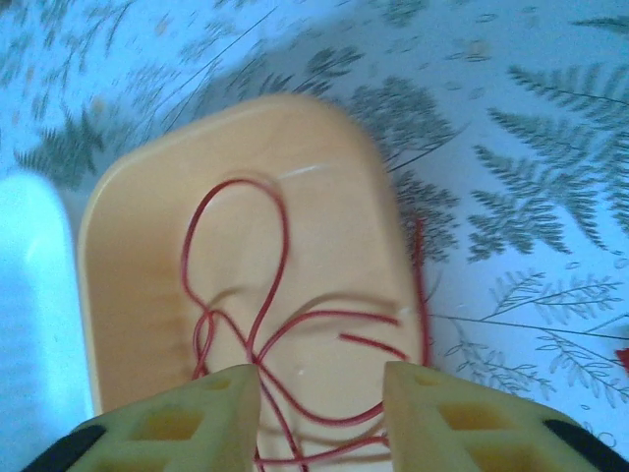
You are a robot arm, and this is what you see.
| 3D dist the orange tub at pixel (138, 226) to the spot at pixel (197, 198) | 35 mm |
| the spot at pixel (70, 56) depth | 305 mm |
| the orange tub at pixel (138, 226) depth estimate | 207 mm |
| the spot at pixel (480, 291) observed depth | 176 mm |
